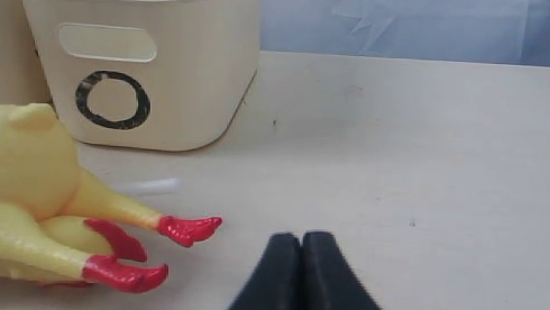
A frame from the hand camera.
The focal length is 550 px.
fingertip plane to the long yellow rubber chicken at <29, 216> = 179 mm
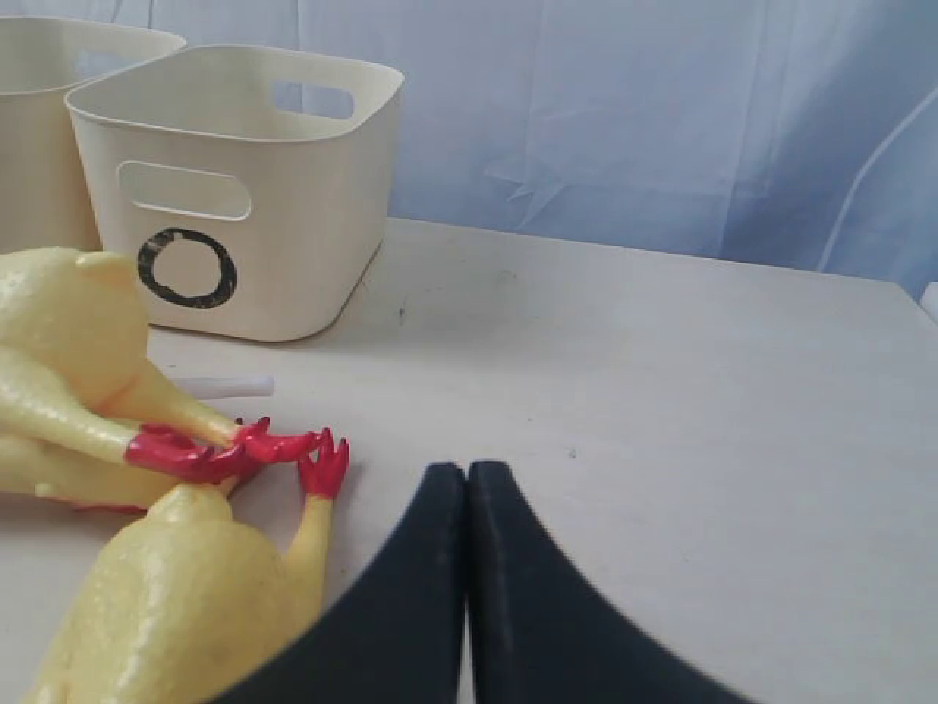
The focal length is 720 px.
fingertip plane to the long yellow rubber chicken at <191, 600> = 85 mm
